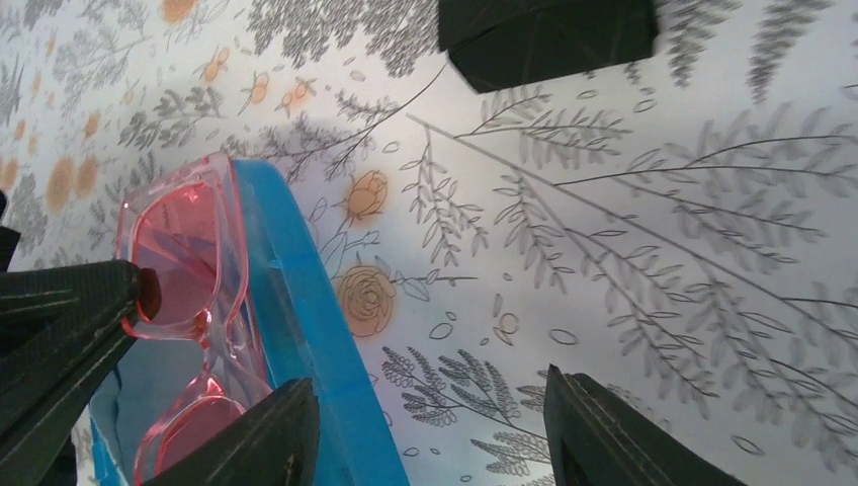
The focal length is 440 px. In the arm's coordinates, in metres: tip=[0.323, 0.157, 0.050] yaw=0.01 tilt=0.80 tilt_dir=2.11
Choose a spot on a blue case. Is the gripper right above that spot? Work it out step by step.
Blue case: pixel (308, 341)
Going straight down, the gripper lands at: (504, 386)
Error right in the picture ≈ -0.042 m
Error up in the picture ≈ 0.013 m
Picture right, in the arm's axes = (cos(yaw), sin(yaw)) = (cos(0.01), sin(0.01)) = (1.000, 0.010)
Picture up, in the arm's axes = (-sin(yaw), cos(yaw)) = (-0.010, 1.000)
Move = error right × picture right + error up × picture up = -0.042 × (1.000, 0.010) + 0.013 × (-0.010, 1.000) = (-0.042, 0.013) m
Goal = tip + move = (0.323, 0.157) + (-0.042, 0.013) = (0.281, 0.170) m
Distance to move = √((-0.042)² + 0.013²) = 0.044 m
Lined up (within 0.02 m)? 0.044 ≥ 0.02, so no
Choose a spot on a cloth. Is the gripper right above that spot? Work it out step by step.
Cloth: pixel (588, 222)
Going straight down, the gripper lands at: (504, 386)
Error right in the picture ≈ 0.028 m
Error up in the picture ≈ 0.046 m
Picture right, in the arm's axes = (cos(yaw), sin(yaw)) = (cos(0.01), sin(0.01)) = (1.000, 0.010)
Picture up, in the arm's axes = (-sin(yaw), cos(yaw)) = (-0.010, 1.000)
Move = error right × picture right + error up × picture up = 0.028 × (1.000, 0.010) + 0.046 × (-0.010, 1.000) = (0.028, 0.046) m
Goal = tip + move = (0.323, 0.157) + (0.028, 0.046) = (0.351, 0.203) m
Distance to move = √(0.028² + 0.046²) = 0.054 m
Lined up (within 0.02 m)? 0.054 ≥ 0.02, so no
